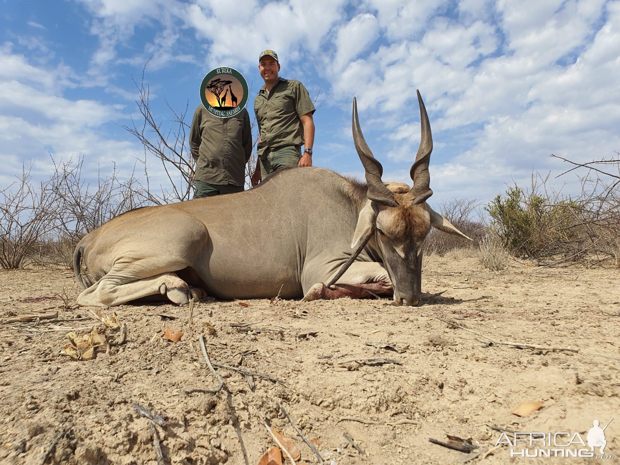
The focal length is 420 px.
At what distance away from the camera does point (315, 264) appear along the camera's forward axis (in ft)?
15.1

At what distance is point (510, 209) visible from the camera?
10.2m

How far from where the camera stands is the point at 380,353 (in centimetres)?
241

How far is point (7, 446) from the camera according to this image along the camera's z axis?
1.40m

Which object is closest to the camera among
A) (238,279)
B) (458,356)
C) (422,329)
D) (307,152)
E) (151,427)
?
(151,427)

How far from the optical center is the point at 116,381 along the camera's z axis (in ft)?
6.28

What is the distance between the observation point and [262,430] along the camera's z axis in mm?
1727

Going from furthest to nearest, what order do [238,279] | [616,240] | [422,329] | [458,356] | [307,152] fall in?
[616,240], [307,152], [238,279], [422,329], [458,356]

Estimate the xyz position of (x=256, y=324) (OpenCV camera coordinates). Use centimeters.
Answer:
(-38, 65, 299)

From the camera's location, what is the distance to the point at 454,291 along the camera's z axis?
507 cm

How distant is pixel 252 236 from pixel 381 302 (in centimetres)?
157

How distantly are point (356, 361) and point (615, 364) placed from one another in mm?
1263

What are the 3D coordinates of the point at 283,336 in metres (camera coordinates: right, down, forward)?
(-0.17, 0.67, 2.71)

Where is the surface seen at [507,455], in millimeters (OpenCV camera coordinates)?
(733, 827, 1570)

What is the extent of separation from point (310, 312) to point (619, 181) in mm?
3970

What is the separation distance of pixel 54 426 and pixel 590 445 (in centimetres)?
192

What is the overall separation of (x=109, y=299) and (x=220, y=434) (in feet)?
10.0

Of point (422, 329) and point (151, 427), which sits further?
point (422, 329)

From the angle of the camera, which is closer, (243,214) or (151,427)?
(151,427)

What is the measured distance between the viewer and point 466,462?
1569 millimetres

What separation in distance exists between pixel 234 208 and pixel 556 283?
418cm

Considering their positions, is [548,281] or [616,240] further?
[616,240]

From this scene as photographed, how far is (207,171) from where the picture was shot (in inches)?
240
